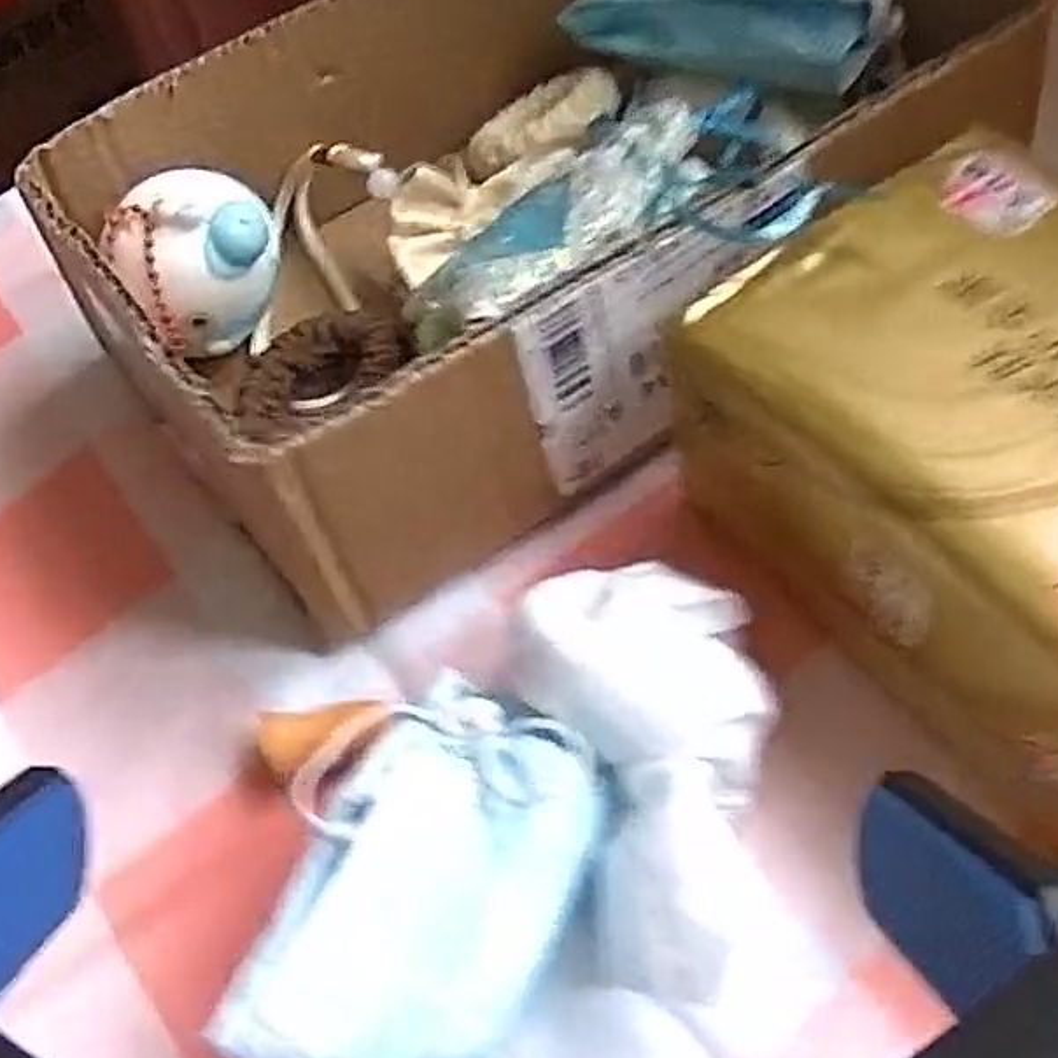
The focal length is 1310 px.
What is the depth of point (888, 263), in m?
0.24
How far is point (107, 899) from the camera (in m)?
0.26
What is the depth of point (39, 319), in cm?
37.6
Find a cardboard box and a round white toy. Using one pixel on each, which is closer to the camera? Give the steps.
Cardboard box: pixel (389, 496), depth ≈ 25.7 cm
Round white toy: pixel (195, 244), depth ≈ 30.0 cm
Depths: 25.7 < 30.0
Closer to the camera: cardboard box
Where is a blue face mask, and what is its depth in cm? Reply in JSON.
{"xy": [380, 995], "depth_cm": 20.4}
